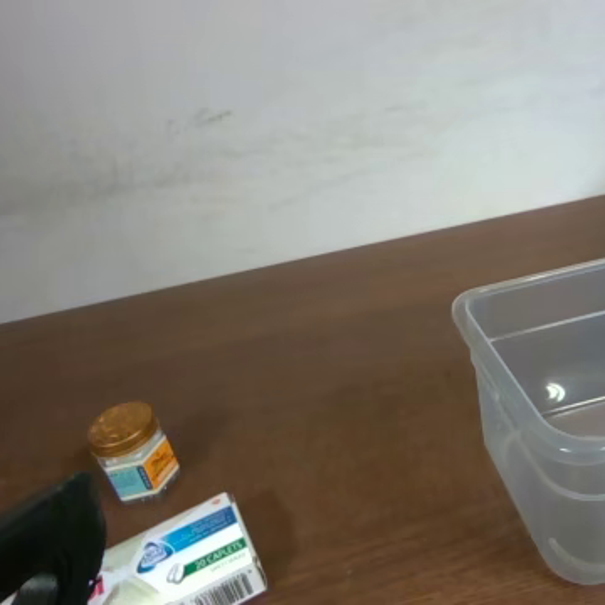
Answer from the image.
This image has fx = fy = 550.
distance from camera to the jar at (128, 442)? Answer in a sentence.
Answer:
It's about 31.3 cm away.
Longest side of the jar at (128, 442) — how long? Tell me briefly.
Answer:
Looks like 5.8 cm.
